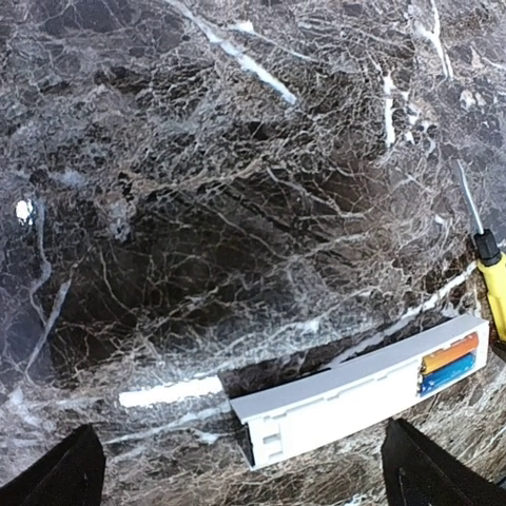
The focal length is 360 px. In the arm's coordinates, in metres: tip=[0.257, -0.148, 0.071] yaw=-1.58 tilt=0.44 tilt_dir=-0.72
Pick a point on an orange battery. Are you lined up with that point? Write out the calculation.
Orange battery: at (435, 361)
Going straight down, the gripper lands at: (202, 368)
Offset right in the image ≈ 0.114 m
Offset up in the image ≈ -0.009 m
Image right, in the arm's axes = (cos(yaw), sin(yaw)) = (cos(-1.58), sin(-1.58)) = (-0.009, -1.000)
Image up, in the arm's axes = (-sin(yaw), cos(yaw)) = (1.000, -0.009)
Move = offset right × image right + offset up × image up = 0.114 × (-0.009, -1.000) + (-0.009) × (1.000, -0.009) = (-0.010, -0.114) m
New position = tip + move = (0.257, -0.148) + (-0.010, -0.114) = (0.247, -0.262) m
Length of the move = √((-0.010)² + (-0.114)²) = 0.114 m
Lined up (within 0.02 m)? 0.114 ≥ 0.02, so no
